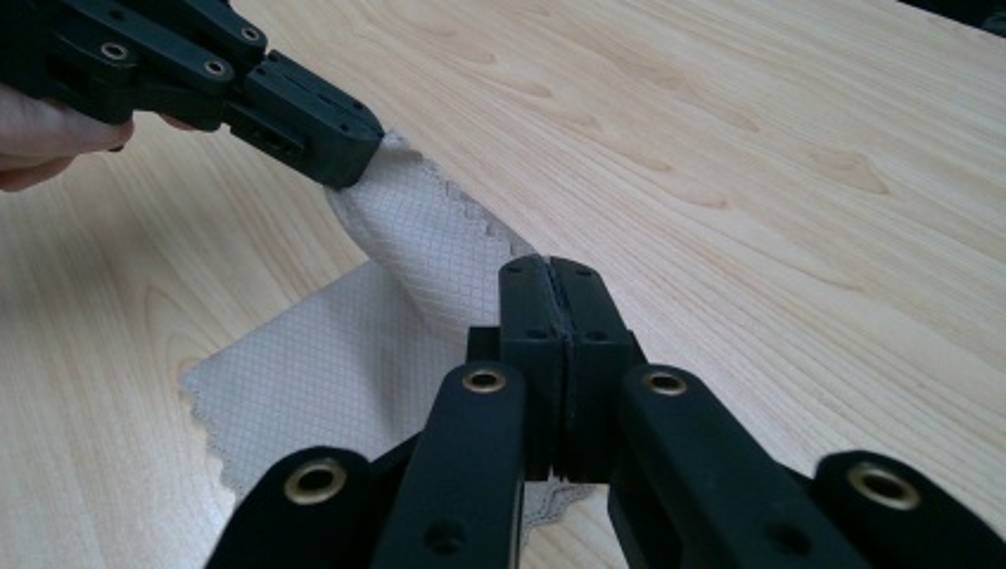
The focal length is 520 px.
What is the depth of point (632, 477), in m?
0.067
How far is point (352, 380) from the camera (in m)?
0.194
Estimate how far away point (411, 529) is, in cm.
4.5
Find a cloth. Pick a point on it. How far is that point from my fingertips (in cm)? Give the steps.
Where the fingertips would meet: pixel (543, 314), depth ≈ 11.2 cm
Cloth: pixel (326, 380), depth ≈ 19.6 cm
Ahead = object depth − fingertip depth = 19.6 − 11.2 = 8.4 cm
Right of the fingertips ≈ -7.6 cm
Down from the fingertips ≈ 3.0 cm
Distance = √(ahead² + right² + down²) = √(8.4² + (-7.6)² + 3.0²) = 11.7 cm
